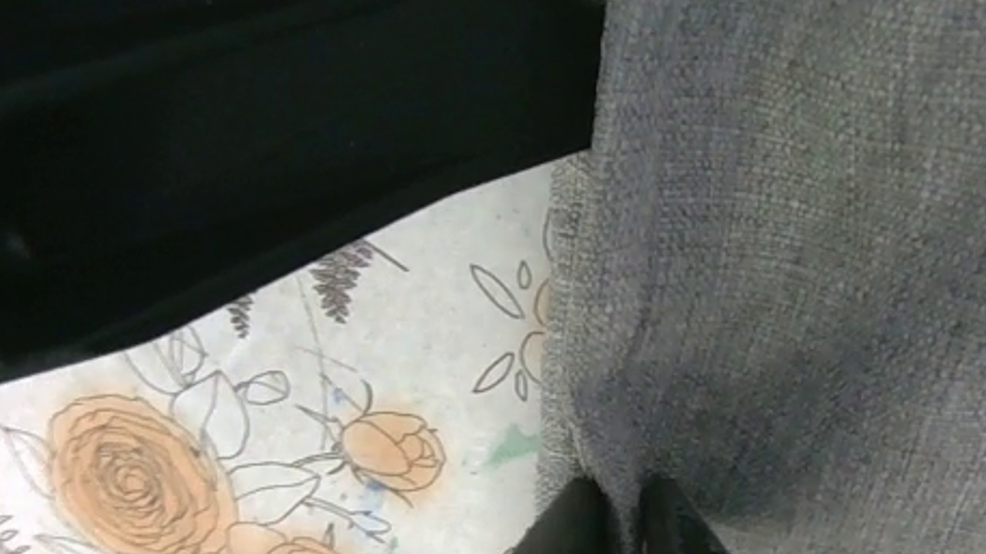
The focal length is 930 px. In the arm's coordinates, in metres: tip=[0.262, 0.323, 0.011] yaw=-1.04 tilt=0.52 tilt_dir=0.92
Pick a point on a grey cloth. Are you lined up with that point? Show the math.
Grey cloth: pixel (937, 46)
Spot straight below the gripper: (632, 477)
Gap right in the image ≈ 0.041 m
Gap up in the image ≈ 0.068 m
Image right, in the arm's axes = (cos(yaw), sin(yaw)) = (cos(-1.04), sin(-1.04)) = (0.506, -0.862)
Image up, in the arm's axes = (-sin(yaw), cos(yaw)) = (0.862, 0.506)
Move = gap right * image right + gap up * image up = 0.041 * (0.506, -0.862) + 0.068 * (0.862, 0.506) = (0.079, -0.001) m
New position = tip + move = (0.262, 0.323) + (0.079, -0.001) = (0.341, 0.322) m
Distance to move = sqrt(0.079^2 + (-0.001)^2) = 0.079 m
Lined up (within 0.02 m)? 0.079 >= 0.02, so no
